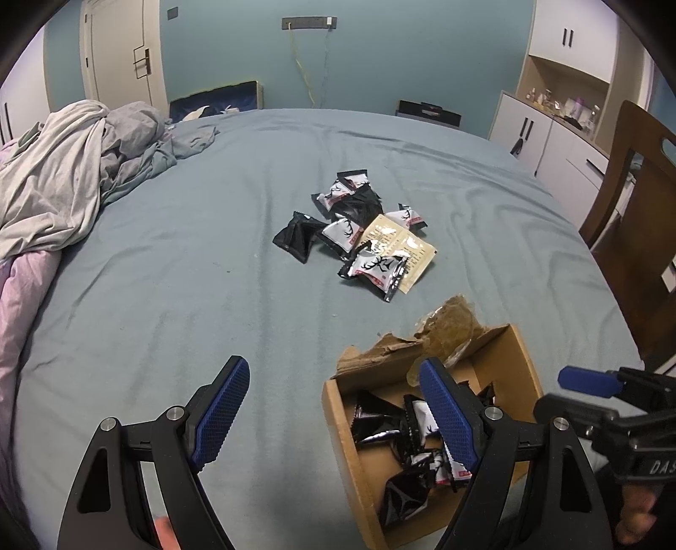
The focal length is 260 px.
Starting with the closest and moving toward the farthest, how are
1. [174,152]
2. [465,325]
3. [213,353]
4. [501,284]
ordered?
[465,325] < [213,353] < [501,284] < [174,152]

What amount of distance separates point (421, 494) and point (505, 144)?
196.5cm

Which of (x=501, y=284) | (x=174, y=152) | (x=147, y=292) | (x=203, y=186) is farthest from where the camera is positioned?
(x=174, y=152)

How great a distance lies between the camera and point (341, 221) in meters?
0.317

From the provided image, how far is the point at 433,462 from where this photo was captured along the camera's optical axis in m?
0.155

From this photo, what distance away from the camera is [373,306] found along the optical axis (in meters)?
0.286

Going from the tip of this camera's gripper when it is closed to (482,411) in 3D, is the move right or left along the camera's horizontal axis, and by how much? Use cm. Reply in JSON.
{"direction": "right", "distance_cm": 4.4}

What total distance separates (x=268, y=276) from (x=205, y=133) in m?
0.581

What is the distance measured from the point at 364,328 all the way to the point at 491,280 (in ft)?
0.676

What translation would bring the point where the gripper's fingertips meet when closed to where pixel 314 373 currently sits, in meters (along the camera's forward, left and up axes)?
(0.104, 0.020, -0.045)

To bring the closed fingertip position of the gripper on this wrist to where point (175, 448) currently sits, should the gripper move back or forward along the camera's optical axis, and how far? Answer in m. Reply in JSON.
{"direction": "back", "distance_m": 0.079}

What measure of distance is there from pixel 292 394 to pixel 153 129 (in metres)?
0.695

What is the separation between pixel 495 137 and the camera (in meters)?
1.407

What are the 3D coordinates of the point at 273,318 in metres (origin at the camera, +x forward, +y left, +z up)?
(0.266, 0.064, -0.032)

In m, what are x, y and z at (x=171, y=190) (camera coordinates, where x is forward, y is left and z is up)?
(0.411, 0.321, 0.190)

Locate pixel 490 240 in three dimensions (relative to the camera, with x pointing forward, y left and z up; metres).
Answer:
(0.378, -0.259, 0.080)

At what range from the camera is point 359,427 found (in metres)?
0.189

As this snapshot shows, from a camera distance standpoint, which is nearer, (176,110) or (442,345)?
(442,345)

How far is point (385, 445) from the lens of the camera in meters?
0.199

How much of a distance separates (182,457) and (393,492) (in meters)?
0.165

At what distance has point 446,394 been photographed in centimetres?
7.2

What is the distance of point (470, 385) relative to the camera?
23.1cm

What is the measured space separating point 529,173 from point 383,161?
1.910ft

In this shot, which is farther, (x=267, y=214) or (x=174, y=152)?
(x=174, y=152)

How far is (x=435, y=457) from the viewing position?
6.23 inches

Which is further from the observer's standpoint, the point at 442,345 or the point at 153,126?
the point at 153,126

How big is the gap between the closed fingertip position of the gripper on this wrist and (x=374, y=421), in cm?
9.8
